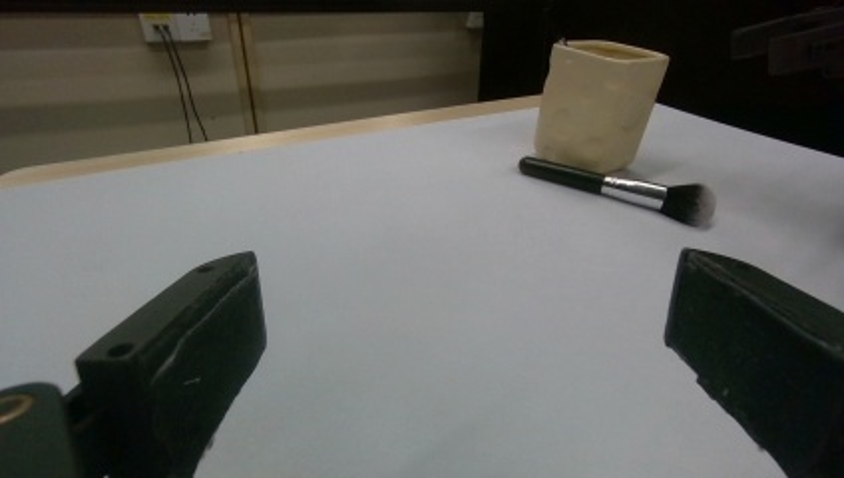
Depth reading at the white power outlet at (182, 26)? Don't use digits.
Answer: One hundred twenty centimetres.
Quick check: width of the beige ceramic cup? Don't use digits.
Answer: Ten centimetres.
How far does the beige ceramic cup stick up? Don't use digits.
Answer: Eleven centimetres.
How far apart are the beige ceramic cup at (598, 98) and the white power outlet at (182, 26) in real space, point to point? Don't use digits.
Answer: One hundred twenty-seven centimetres.
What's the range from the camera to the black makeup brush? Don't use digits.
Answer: Thirty-four centimetres.
